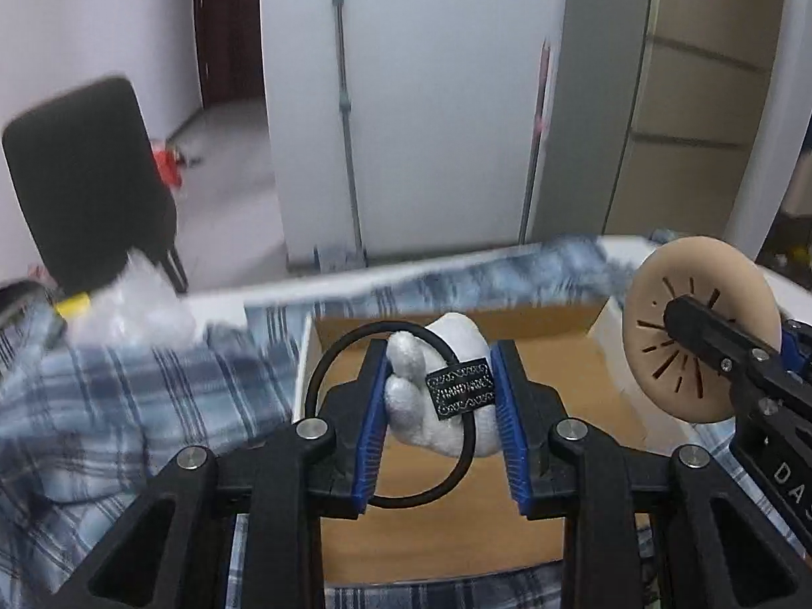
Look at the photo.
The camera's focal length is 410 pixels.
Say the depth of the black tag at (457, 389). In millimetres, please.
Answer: 103 mm or so.
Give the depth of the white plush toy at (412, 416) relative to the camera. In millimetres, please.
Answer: That's 102 mm.
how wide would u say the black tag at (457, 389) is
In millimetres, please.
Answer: I'd estimate 17 mm.
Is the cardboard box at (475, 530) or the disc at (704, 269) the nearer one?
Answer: The disc is closest.
